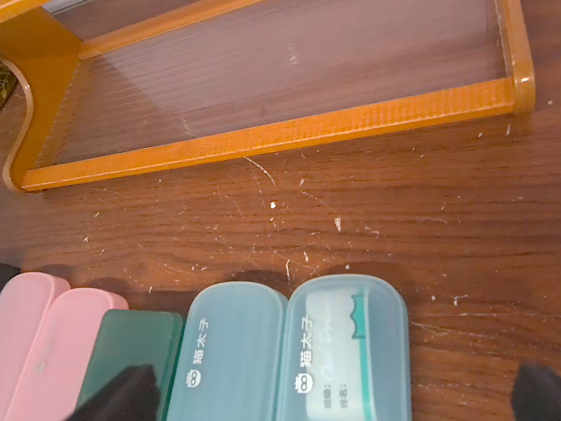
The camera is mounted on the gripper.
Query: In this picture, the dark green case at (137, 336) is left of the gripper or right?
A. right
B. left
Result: B. left
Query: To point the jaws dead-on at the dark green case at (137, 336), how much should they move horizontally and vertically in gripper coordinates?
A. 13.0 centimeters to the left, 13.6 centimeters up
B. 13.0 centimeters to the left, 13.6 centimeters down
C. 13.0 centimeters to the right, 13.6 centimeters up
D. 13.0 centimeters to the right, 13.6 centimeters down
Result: B. 13.0 centimeters to the left, 13.6 centimeters down
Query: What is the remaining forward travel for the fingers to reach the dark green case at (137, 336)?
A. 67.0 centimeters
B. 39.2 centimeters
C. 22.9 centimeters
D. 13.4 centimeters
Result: D. 13.4 centimeters
